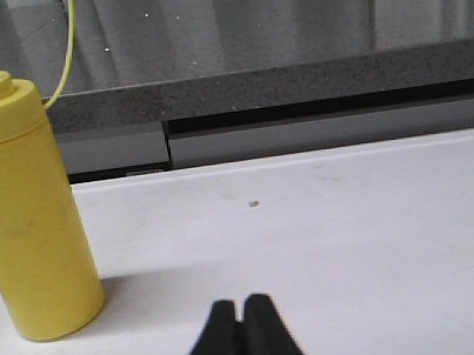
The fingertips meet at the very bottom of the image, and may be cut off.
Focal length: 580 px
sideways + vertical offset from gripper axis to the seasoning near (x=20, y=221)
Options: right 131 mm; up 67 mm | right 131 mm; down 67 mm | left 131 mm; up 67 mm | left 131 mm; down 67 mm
left 131 mm; down 67 mm
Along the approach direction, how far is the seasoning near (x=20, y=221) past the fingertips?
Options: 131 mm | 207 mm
207 mm
